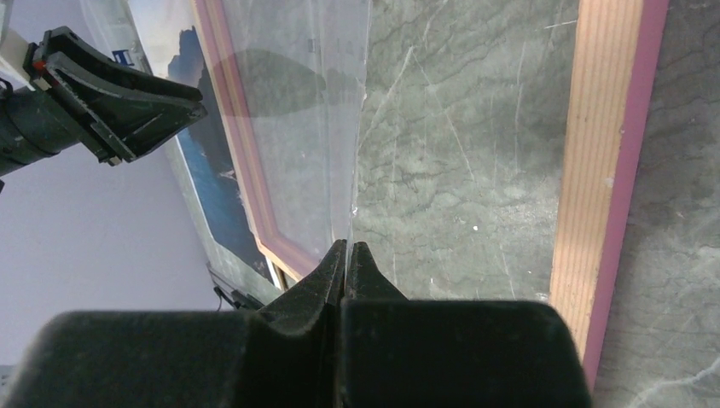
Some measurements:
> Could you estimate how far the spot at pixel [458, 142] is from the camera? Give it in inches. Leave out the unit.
6.7
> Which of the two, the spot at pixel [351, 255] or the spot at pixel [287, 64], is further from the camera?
spot at pixel [287, 64]
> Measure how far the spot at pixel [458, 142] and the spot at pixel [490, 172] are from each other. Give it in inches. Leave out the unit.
0.8
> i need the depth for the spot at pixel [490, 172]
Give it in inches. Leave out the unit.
6.4
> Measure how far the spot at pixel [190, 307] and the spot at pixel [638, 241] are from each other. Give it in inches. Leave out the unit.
36.0
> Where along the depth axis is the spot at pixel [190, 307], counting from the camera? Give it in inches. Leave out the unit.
34.0
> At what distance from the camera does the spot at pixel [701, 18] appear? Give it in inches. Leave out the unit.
3.7
